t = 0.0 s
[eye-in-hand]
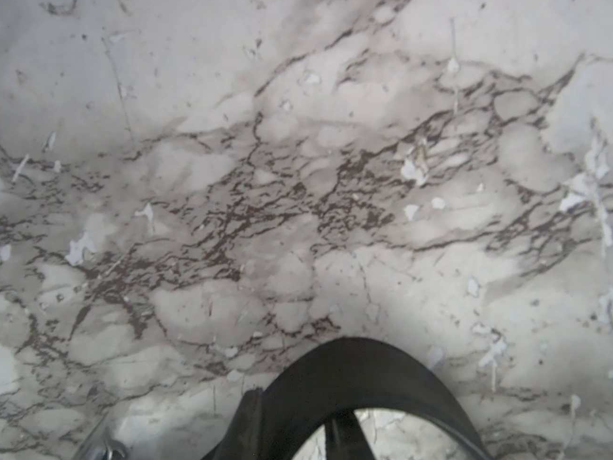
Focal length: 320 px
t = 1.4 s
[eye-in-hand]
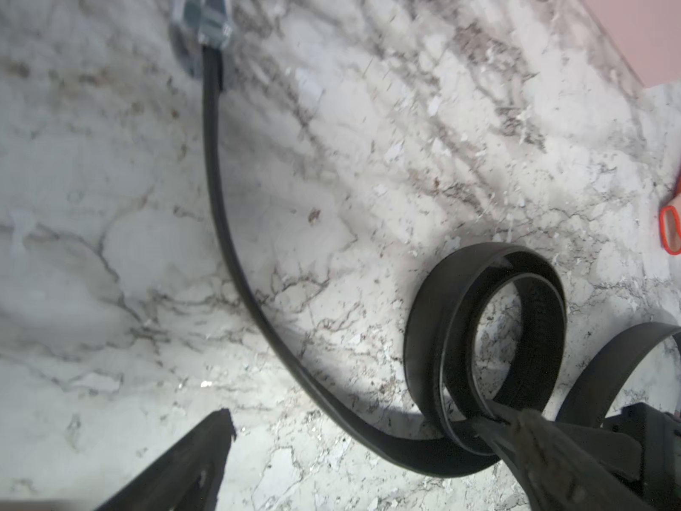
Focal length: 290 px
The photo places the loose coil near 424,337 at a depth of 16.4 cm.
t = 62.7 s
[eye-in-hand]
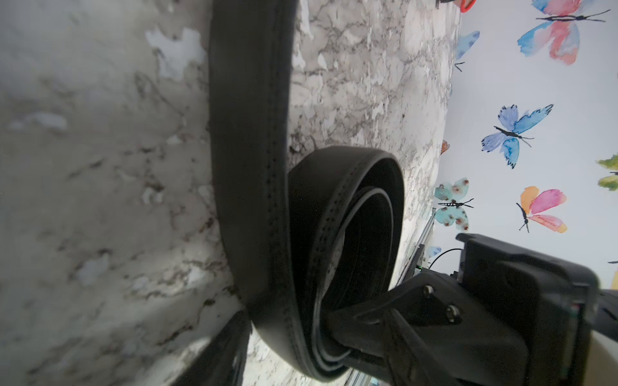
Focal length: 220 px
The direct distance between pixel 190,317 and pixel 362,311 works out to 8.3 cm.
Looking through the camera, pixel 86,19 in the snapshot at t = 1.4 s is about 11.3 cm away.
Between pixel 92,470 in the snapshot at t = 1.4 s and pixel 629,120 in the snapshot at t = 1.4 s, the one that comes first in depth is pixel 92,470 in the snapshot at t = 1.4 s.
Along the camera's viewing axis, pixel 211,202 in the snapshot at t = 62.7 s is 7.5 cm out.
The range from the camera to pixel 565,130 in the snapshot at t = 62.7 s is 47.5 cm.
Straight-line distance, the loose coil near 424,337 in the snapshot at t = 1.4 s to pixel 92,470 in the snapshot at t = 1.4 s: 15.8 cm.
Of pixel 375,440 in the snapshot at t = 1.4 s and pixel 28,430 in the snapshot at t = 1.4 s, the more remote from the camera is pixel 375,440 in the snapshot at t = 1.4 s.
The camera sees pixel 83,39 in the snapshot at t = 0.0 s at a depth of 10.4 cm.
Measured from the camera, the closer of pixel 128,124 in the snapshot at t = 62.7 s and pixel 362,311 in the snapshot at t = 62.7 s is pixel 128,124 in the snapshot at t = 62.7 s.
